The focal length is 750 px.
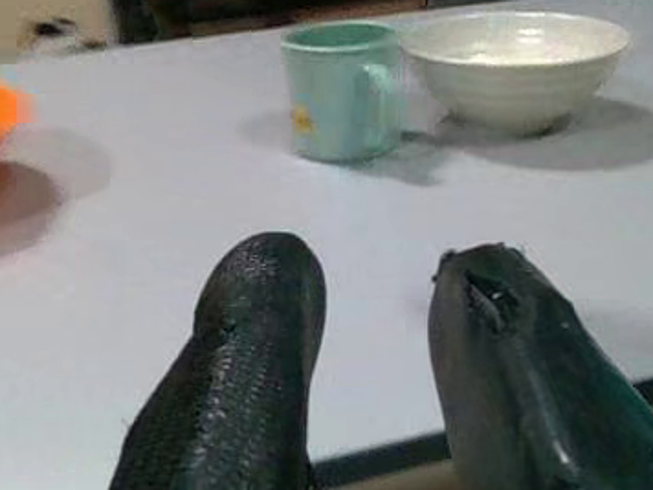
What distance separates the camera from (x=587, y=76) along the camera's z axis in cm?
48.4

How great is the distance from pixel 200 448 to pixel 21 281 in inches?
14.31

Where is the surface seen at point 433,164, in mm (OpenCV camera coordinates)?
(69, -52, 488)

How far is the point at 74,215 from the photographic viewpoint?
0.455 metres

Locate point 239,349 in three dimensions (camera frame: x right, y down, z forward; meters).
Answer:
(-0.008, 0.010, 0.069)

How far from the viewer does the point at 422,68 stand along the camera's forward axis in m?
0.502

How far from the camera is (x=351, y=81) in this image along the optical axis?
1.540 feet

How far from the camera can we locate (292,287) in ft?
0.267

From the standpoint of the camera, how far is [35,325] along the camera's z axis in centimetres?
35.5

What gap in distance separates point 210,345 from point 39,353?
29.2 centimetres

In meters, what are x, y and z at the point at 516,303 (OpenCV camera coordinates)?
(0.020, 0.006, 0.078)

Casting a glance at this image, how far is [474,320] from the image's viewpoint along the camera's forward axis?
0.080 metres

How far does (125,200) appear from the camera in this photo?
470mm

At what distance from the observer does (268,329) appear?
73 mm
